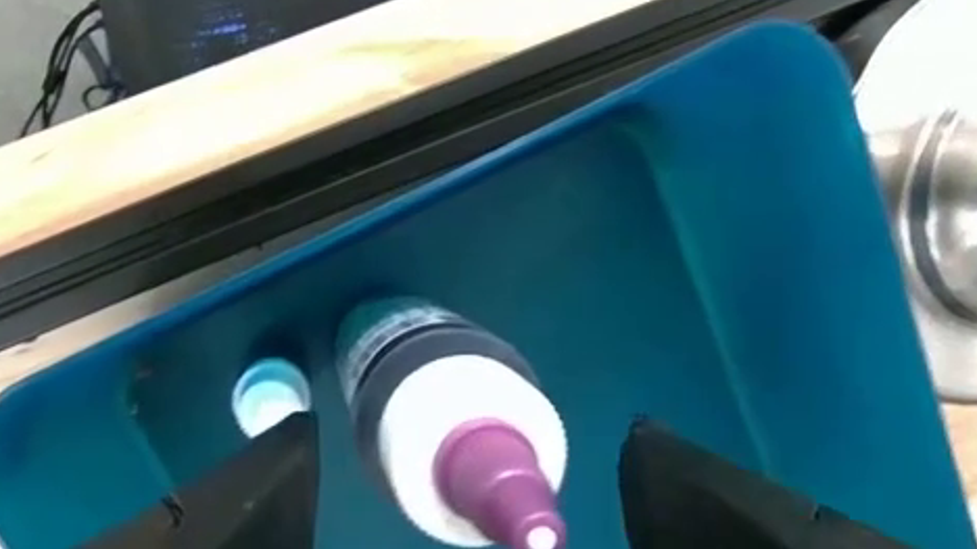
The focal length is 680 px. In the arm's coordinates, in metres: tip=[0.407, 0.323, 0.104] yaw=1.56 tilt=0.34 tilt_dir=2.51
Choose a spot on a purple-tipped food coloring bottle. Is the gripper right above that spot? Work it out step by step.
Purple-tipped food coloring bottle: pixel (454, 439)
Where the gripper would land: (483, 451)
Offset right in the picture ≈ -0.008 m
Offset up in the picture ≈ 0.004 m
Picture right, in the arm's axes = (cos(yaw), sin(yaw)) = (cos(1.56), sin(1.56)) = (0.011, 1.000)
Picture up, in the arm's axes = (-sin(yaw), cos(yaw)) = (-1.000, 0.011)
Move = offset right · picture right + offset up · picture up = -0.008 · (0.011, 1.000) + 0.004 · (-1.000, 0.011) = (-0.004, -0.008) m
Goal = tip + move = (0.407, 0.323) + (-0.004, -0.008) = (0.403, 0.315) m
Length of the move = √((-0.004)² + (-0.008)²) = 0.009 m
Lined up (within 0.02 m)? 0.009 < 0.02, so yes
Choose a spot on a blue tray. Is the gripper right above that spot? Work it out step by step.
Blue tray: pixel (729, 266)
Where the gripper would land: (483, 451)
Offset right in the picture ≈ 0.095 m
Offset up in the picture ≈ 0.032 m
Picture right, in the arm's axes = (cos(yaw), sin(yaw)) = (cos(1.56), sin(1.56)) = (0.011, 1.000)
Picture up, in the arm's axes = (-sin(yaw), cos(yaw)) = (-1.000, 0.011)
Move = offset right · picture right + offset up · picture up = 0.095 · (0.011, 1.000) + 0.032 · (-1.000, 0.011) = (-0.031, 0.095) m
Goal = tip + move = (0.407, 0.323) + (-0.031, 0.095) = (0.376, 0.418) m
Length of the move = √((-0.031)² + 0.095²) = 0.100 m
Lined up (within 0.02 m)? 0.100 ≥ 0.02, so no
